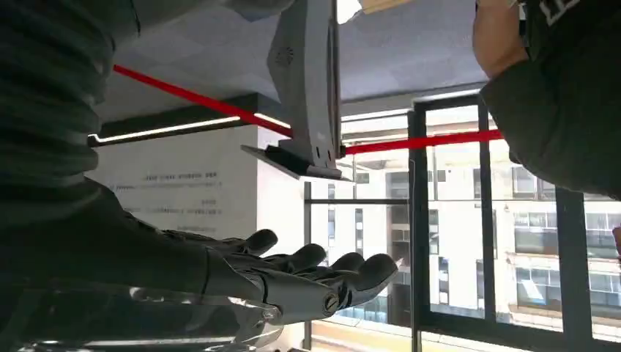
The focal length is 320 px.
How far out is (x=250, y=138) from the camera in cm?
327.0

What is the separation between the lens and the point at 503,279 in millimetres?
2860

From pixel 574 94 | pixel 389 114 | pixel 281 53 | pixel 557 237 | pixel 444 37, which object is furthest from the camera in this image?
pixel 389 114

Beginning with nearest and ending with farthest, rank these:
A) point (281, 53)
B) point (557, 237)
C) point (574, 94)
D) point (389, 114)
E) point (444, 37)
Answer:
1. point (574, 94)
2. point (281, 53)
3. point (444, 37)
4. point (557, 237)
5. point (389, 114)

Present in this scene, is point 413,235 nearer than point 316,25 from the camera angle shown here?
No

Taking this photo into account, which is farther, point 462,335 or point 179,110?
point 179,110

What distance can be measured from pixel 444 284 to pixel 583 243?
1184 mm

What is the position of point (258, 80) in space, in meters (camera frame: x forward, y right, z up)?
(2.922, -0.482, 0.904)

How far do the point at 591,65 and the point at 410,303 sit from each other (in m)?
2.989

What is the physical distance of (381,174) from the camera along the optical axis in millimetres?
3504

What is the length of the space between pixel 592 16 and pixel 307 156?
34.90 inches

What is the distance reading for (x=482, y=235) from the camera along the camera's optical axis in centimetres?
300.6

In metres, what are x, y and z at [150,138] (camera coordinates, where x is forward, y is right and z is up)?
(3.847, -1.959, 0.488)

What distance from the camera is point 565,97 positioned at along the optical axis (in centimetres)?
62.8

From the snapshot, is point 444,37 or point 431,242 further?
point 431,242

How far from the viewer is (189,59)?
2.487 m

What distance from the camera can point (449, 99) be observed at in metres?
3.284

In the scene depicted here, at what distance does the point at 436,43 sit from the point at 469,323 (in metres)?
2.449

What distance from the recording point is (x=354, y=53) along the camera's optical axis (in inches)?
96.27

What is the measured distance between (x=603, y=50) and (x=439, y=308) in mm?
2997

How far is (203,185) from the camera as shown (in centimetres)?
347.2

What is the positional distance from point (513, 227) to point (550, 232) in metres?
0.276

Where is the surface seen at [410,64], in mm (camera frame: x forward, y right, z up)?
(2644, 832, 949)
